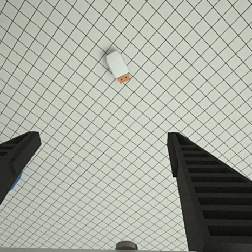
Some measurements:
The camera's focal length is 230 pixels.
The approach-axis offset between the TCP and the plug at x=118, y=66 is 16.0 cm.
